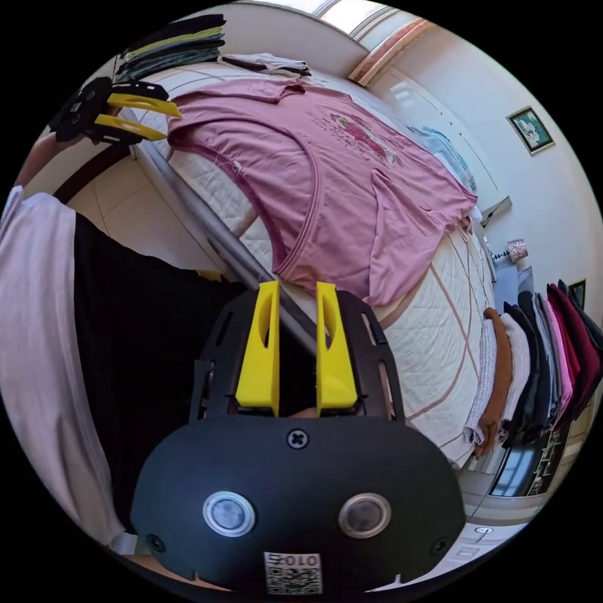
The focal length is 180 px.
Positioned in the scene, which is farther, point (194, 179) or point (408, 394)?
point (408, 394)

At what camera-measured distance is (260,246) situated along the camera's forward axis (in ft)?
0.659

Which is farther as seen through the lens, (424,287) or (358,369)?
(424,287)

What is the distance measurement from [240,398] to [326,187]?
211 mm

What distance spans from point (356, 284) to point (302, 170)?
0.147 m

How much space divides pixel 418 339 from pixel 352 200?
0.201m

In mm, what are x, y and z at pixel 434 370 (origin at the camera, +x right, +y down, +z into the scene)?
(212, 102, 222)

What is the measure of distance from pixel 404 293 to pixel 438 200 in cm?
38.9

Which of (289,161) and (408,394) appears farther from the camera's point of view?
(408,394)

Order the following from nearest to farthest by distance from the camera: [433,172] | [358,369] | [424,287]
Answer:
1. [358,369]
2. [424,287]
3. [433,172]

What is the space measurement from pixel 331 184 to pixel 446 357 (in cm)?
31.1

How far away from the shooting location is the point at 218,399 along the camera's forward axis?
59 millimetres

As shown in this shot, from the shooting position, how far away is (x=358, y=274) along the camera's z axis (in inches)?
7.48

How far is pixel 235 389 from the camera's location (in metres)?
0.064

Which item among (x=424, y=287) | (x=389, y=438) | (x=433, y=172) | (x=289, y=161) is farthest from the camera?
(x=433, y=172)

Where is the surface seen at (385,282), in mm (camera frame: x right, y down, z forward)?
(95, -27, 187)

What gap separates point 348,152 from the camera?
199 millimetres

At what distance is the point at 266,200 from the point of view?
17.6 centimetres

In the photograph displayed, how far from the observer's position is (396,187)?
8.20 inches

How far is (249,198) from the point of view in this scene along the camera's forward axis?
0.174m

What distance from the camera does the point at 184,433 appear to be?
4.3 cm

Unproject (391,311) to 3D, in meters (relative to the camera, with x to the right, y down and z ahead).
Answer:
(0.111, 0.006, 0.201)

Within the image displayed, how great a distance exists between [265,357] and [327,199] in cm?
18.1
